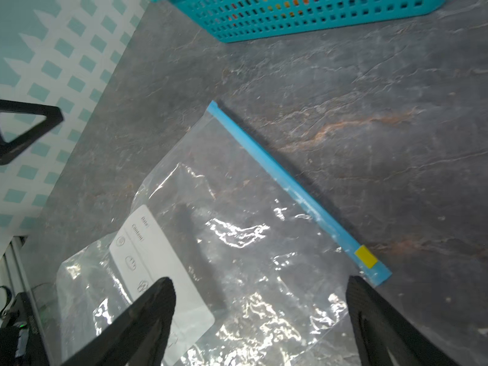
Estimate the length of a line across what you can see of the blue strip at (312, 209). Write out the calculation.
Real span ≈ 26.1 cm
Opposite edges: (209, 106), (383, 280)
Span in pixels = √((383 - 209)² + (280 - 106)²) = 246 px
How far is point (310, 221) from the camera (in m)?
0.187
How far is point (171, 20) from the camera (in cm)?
45.5
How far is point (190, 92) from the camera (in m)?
0.338
